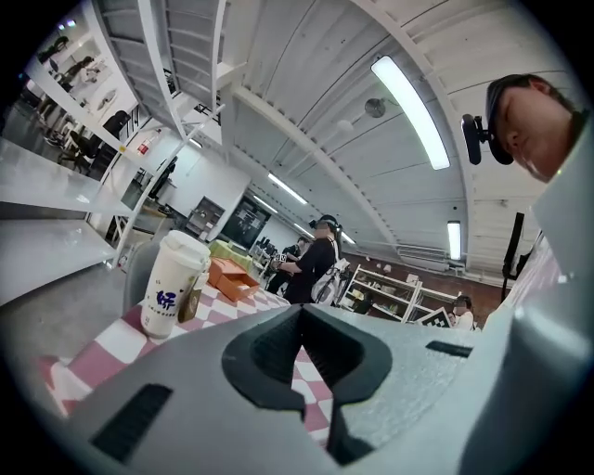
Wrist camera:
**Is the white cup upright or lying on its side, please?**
The white cup is standing upright.

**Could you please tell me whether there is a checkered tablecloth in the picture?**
Yes, there is.

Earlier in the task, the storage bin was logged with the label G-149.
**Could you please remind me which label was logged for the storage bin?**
G-149

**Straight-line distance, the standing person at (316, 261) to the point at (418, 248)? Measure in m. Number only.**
3.62

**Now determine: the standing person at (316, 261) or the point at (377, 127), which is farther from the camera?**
point at (377, 127)

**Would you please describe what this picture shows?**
A fisheye view past a gripper's dark jaws shows a table with a red-and-white checkered cloth, a white cup and an orange-brown box, with several people in a large white-ceilinged room behind it.

